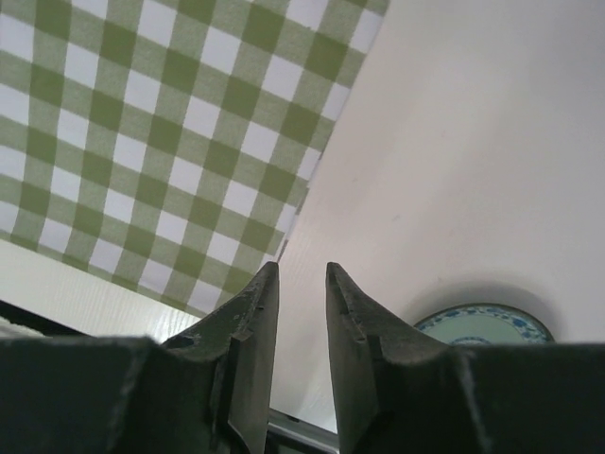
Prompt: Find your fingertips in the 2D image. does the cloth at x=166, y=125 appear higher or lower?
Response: higher

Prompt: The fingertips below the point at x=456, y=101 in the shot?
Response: yes

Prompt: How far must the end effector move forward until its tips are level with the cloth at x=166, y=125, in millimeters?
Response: around 161mm

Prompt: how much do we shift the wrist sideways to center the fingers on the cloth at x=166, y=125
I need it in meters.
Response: 0.105m to the left

